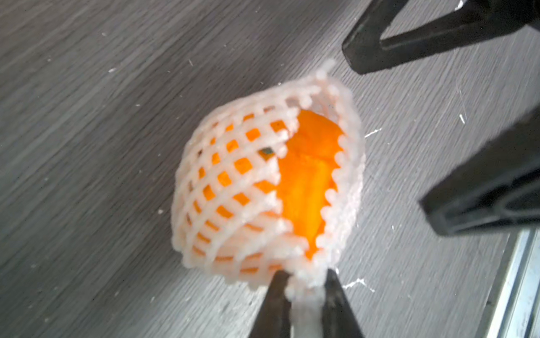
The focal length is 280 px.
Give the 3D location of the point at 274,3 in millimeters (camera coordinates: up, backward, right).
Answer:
(98, -166, 3)

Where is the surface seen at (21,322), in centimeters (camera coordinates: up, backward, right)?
(-5.4, -13.0, -9.6)

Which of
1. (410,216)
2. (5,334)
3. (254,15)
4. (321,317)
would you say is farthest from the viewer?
(410,216)

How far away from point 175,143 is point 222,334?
9.1 centimetres

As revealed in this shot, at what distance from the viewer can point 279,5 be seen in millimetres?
167

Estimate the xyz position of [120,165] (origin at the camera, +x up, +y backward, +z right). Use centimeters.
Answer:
(0.3, -14.0, -6.9)

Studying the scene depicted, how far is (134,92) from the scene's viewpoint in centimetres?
14.2

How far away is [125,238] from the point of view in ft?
0.462

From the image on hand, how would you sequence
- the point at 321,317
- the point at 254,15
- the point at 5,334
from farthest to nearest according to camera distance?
the point at 254,15 → the point at 5,334 → the point at 321,317

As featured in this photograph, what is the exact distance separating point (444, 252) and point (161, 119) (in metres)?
0.208

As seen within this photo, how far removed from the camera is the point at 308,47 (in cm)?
17.3

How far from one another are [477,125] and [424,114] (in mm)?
62

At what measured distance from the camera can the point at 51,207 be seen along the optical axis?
0.435 feet

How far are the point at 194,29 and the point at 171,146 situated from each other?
6.1cm

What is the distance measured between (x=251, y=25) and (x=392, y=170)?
13.0cm

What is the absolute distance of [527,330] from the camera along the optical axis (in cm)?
22.8

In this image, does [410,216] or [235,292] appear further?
[410,216]

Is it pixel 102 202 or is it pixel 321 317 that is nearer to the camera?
pixel 321 317

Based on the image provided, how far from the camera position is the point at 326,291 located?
8.5cm

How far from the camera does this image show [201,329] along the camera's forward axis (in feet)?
0.494

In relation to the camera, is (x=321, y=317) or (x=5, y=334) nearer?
(x=321, y=317)

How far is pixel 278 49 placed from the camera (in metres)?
0.166

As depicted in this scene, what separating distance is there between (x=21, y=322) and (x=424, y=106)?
25.0 cm
